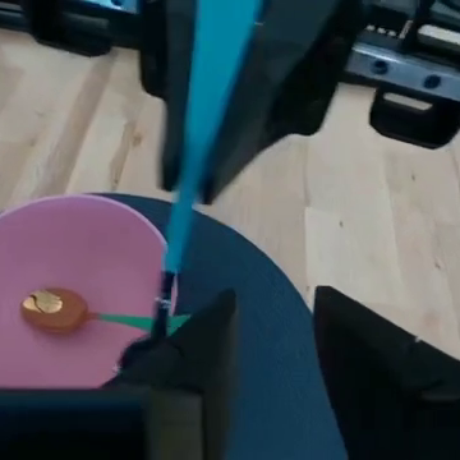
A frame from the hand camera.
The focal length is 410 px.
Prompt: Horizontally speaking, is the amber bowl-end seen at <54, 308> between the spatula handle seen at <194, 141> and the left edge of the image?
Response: Yes.

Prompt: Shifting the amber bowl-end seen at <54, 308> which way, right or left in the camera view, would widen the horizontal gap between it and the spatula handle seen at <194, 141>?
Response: Left.

